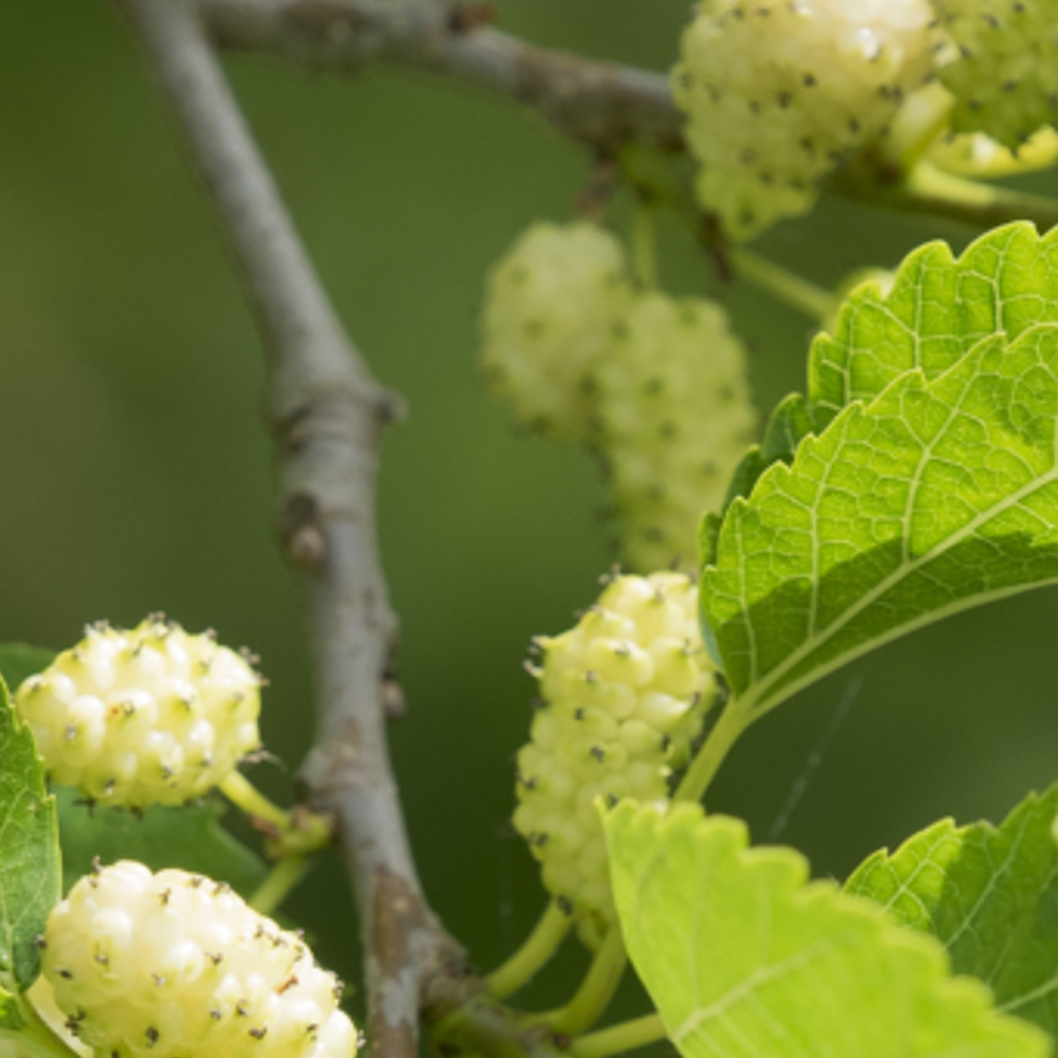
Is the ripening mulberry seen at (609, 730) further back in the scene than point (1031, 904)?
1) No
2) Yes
2) Yes
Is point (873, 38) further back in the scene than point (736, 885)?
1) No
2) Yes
2) Yes
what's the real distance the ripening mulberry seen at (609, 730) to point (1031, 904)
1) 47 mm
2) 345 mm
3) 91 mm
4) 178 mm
1) 47 mm
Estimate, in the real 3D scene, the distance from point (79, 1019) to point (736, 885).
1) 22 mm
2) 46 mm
2) 46 mm
